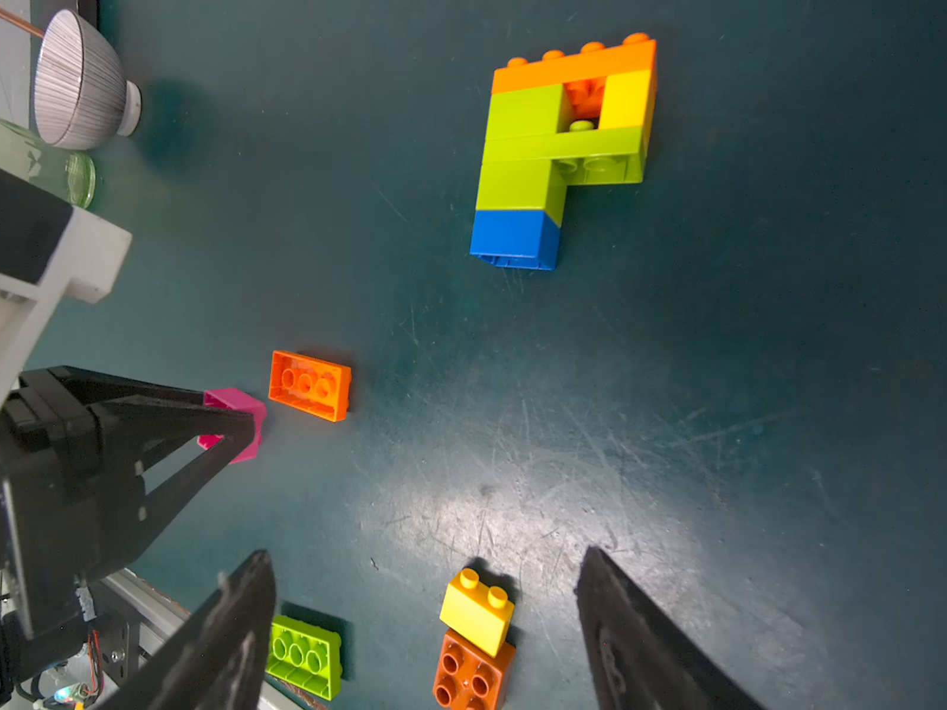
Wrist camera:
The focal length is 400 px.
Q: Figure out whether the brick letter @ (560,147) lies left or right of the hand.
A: Right
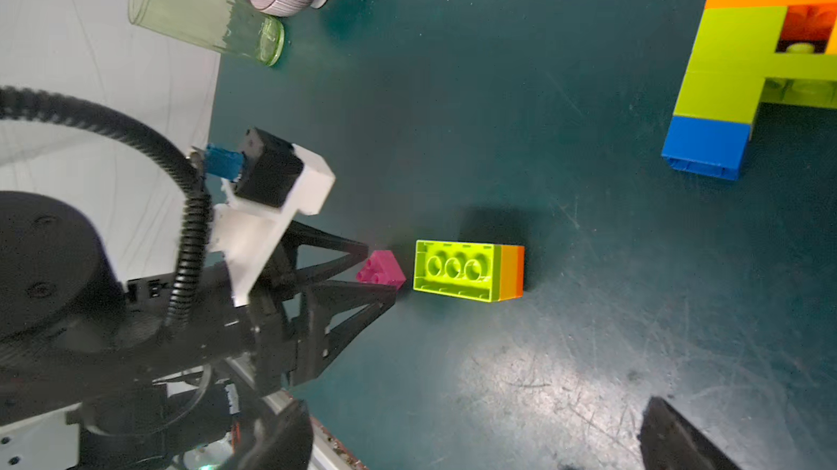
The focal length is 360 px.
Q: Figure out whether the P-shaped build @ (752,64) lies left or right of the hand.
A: Right
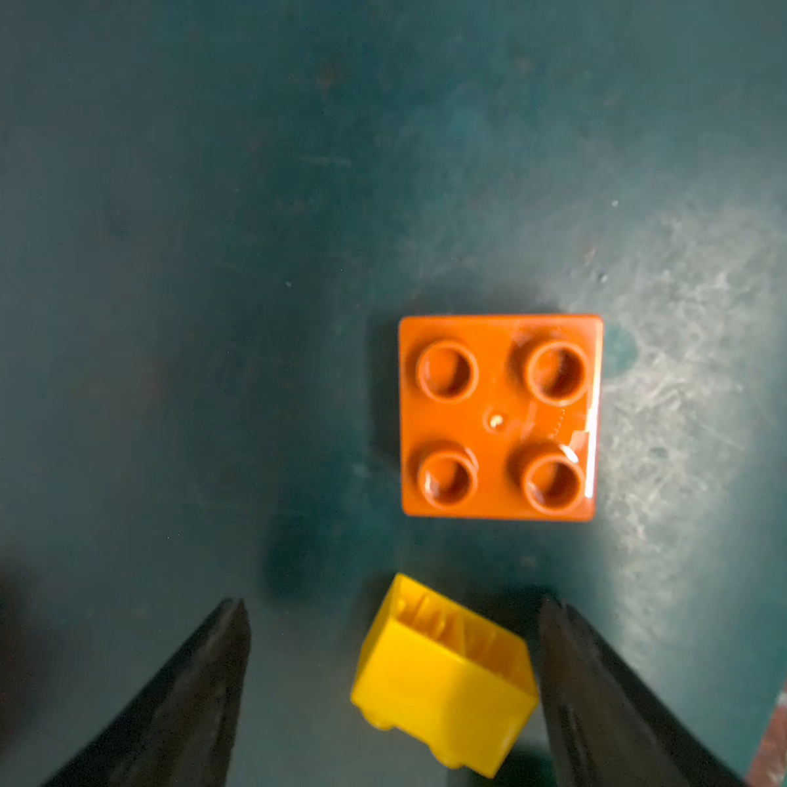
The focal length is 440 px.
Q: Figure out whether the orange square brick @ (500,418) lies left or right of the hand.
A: Right
